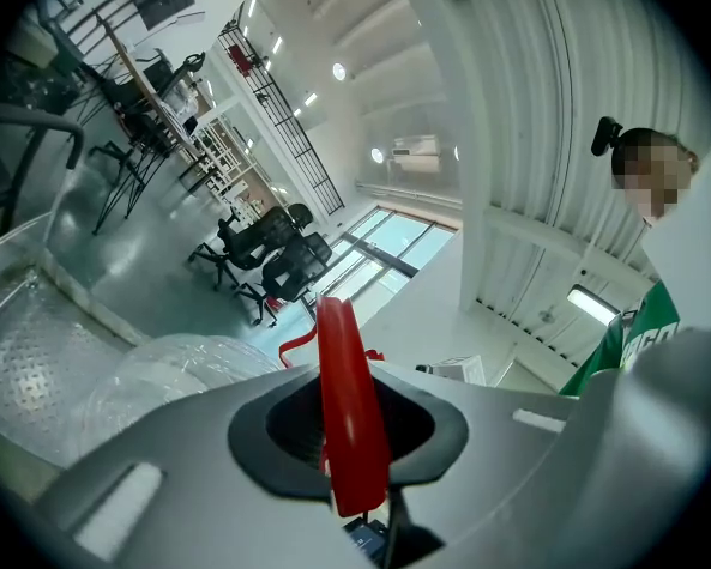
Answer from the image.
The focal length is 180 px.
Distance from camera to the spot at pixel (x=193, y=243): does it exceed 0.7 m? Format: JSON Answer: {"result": true}
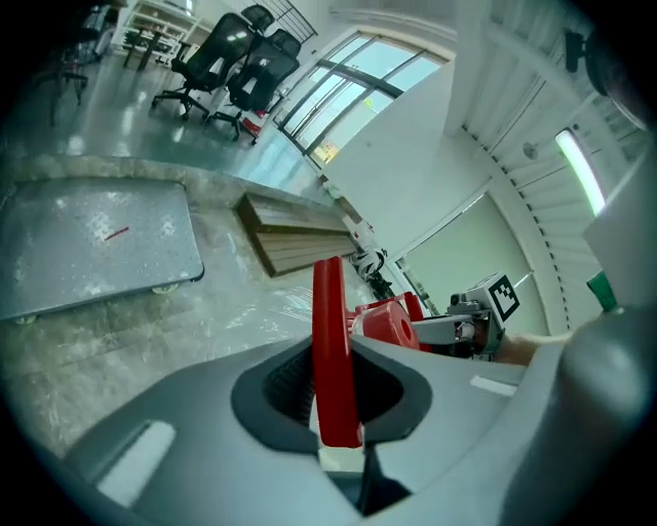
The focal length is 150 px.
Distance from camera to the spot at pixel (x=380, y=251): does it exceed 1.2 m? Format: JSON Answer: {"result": true}
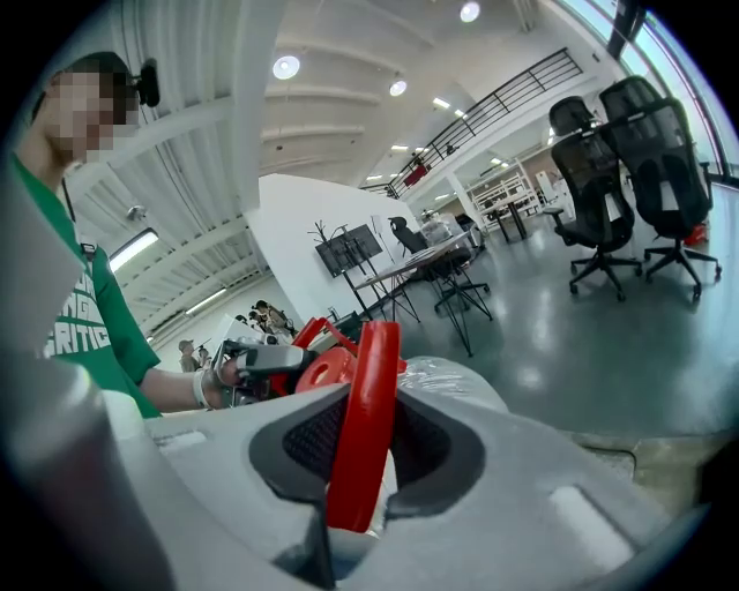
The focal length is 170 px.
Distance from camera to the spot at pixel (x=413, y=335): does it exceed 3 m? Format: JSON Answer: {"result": false}
